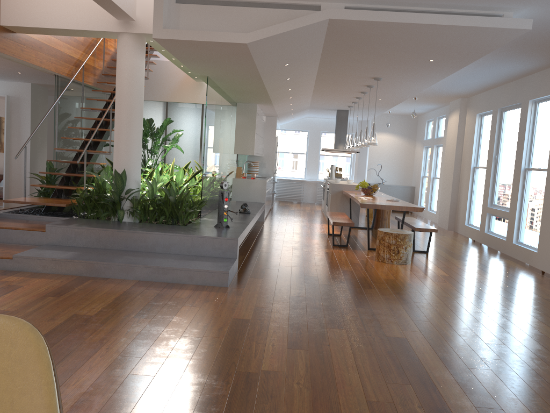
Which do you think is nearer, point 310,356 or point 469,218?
point 310,356

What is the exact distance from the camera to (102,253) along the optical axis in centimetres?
492

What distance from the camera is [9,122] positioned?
8956 mm

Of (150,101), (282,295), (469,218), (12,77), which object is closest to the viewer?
(282,295)

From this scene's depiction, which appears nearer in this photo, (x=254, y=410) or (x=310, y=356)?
(x=254, y=410)

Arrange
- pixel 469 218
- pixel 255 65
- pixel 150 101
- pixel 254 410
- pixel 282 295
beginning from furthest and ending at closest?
pixel 150 101
pixel 469 218
pixel 255 65
pixel 282 295
pixel 254 410

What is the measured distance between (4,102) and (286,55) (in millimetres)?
6246

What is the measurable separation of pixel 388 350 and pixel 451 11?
3.13m

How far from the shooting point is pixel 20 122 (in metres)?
8.95

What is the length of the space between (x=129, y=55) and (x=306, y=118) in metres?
9.07

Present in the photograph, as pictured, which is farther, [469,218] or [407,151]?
[407,151]

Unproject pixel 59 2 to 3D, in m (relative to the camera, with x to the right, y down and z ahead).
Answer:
(-2.50, -2.35, 5.52)

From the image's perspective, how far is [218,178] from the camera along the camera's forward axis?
25.3ft

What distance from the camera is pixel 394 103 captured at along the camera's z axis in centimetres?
975

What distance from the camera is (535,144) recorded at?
695 cm

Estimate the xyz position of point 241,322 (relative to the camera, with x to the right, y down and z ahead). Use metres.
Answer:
(-0.25, 0.87, 3.57)

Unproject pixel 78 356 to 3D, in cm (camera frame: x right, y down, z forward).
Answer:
(-115, 88, 280)

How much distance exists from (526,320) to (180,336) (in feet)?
9.61

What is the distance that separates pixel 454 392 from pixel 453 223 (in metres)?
7.72

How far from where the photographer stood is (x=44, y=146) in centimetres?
951

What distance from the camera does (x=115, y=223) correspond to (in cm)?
553

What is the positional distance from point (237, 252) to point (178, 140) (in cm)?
469

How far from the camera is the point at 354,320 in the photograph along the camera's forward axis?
149 inches
